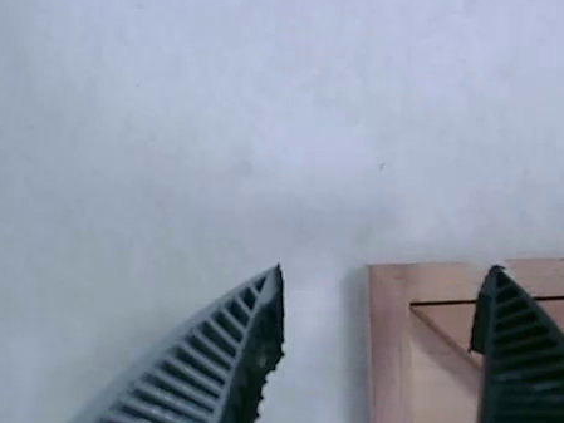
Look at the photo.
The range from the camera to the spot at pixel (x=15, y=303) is 15cm.
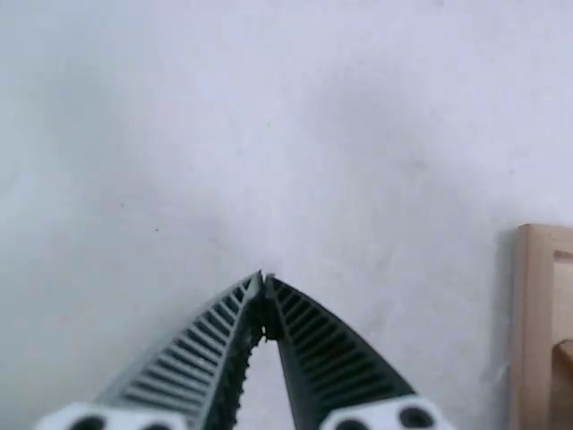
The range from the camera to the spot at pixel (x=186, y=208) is 17cm.
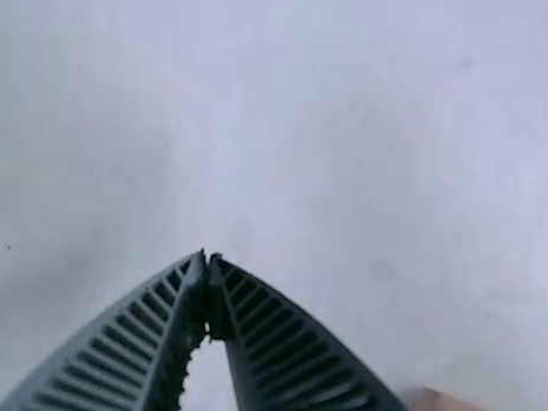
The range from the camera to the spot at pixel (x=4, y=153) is 15cm.
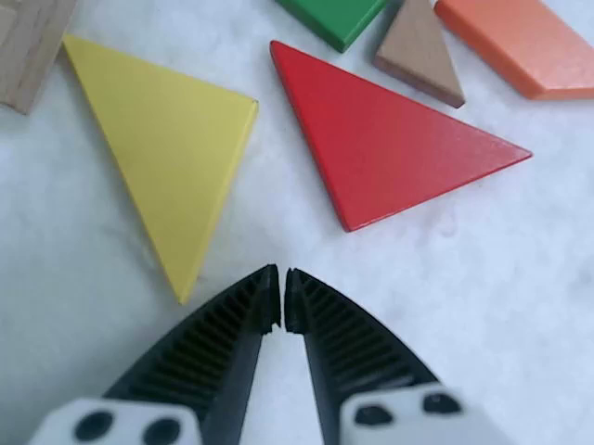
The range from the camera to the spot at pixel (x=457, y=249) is 14cm.
